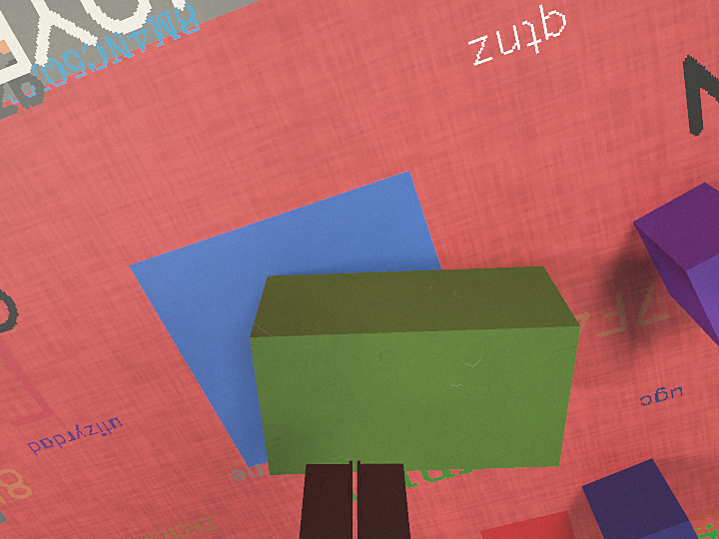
sideways move needed to align with the cube at pixel (637, 505), in cm?
=> Right: 11 centimeters.
How far would my fingertips travel in a straight line to get to the block at pixel (414, 368), in cm?
=> 7 centimeters.
Where's the block at pixel (688, 253) relative to the claw, left or right?
=> Right.
If the hand keeps moving straight where it points, how far until the fingertips are level with the cube at pixel (637, 505), in cm?
=> 8 centimeters.
